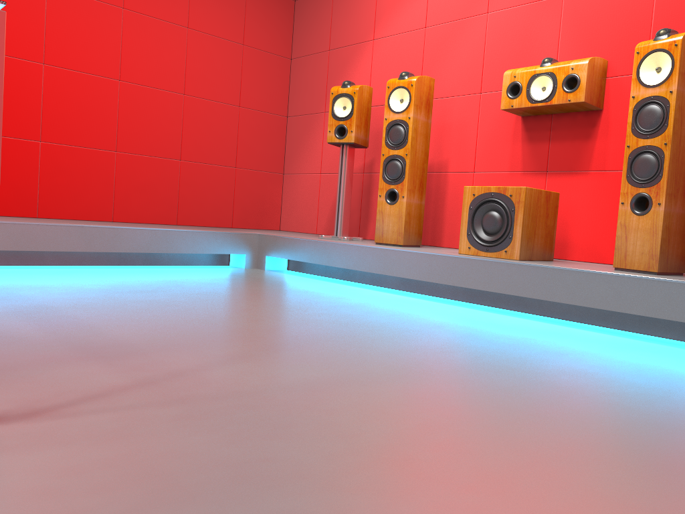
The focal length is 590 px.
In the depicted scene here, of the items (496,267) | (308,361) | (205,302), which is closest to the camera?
(308,361)

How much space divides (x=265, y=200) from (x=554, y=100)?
270cm

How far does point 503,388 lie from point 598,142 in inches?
88.0

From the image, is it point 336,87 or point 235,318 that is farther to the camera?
point 336,87

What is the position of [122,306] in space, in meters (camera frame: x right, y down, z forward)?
(-0.83, 0.19, 2.23)

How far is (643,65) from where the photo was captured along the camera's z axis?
257cm

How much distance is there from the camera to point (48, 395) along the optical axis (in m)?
1.16

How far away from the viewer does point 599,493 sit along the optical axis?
900 millimetres

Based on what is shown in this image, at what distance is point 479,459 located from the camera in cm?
100

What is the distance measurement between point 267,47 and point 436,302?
3.03m

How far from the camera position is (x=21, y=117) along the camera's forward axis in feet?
12.4

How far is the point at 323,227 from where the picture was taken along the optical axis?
15.9 ft

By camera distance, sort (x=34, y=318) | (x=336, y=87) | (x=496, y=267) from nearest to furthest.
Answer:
(x=34, y=318) → (x=496, y=267) → (x=336, y=87)

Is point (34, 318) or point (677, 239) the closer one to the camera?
point (34, 318)

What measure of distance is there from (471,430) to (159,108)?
12.8ft

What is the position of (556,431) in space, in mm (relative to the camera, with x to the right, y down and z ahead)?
(422, 344, 1173)

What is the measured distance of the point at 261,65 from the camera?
4.99 metres

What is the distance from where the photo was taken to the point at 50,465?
860 millimetres

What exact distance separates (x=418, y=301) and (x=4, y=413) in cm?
221

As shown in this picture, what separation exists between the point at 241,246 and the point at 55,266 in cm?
117

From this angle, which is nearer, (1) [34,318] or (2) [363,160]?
(1) [34,318]

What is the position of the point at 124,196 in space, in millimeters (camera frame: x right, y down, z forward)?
(-1576, -438, 4293)

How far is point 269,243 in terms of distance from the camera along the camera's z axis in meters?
4.07
